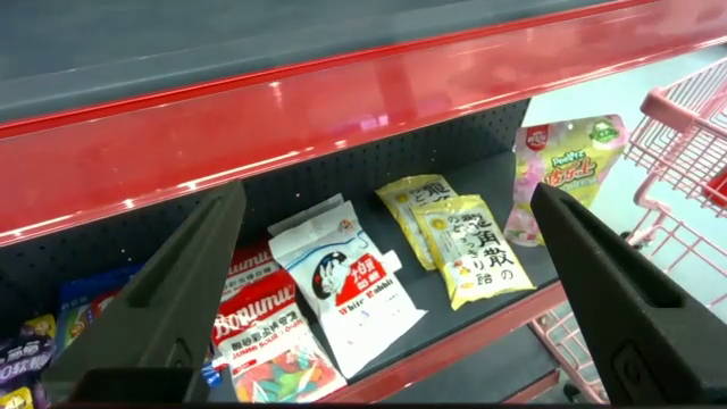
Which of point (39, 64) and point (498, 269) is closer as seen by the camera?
point (39, 64)

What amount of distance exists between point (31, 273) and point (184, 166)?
0.522 metres

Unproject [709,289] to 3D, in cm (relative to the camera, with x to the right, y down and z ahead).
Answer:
(103.0, 23.1, 108.5)

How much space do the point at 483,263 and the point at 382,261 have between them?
0.156m

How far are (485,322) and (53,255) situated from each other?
0.609 metres

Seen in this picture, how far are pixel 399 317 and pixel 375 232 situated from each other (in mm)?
164

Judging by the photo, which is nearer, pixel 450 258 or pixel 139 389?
pixel 139 389

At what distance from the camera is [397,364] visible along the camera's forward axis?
49.8cm

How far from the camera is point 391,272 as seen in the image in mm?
544

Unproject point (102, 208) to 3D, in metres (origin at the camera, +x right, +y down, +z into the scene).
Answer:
(-0.102, -0.001, 0.145)

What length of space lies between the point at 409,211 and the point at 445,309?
7.02 inches

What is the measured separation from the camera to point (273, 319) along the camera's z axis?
1.574 feet

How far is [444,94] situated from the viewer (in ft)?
0.615

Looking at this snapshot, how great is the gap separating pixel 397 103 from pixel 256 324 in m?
0.391

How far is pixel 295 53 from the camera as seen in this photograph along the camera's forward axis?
0.524 feet

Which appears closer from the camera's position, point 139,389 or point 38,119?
point 139,389

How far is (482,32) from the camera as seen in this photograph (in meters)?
0.182

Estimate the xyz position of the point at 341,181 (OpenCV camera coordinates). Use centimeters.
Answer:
(-3.6, -5.1, 64.5)

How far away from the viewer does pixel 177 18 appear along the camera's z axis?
0.196 meters

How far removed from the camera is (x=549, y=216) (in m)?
0.119

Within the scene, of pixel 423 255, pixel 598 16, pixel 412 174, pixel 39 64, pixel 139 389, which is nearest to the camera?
pixel 139 389

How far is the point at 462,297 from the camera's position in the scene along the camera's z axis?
53.4 cm

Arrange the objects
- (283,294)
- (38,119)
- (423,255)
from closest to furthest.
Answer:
(38,119) < (283,294) < (423,255)
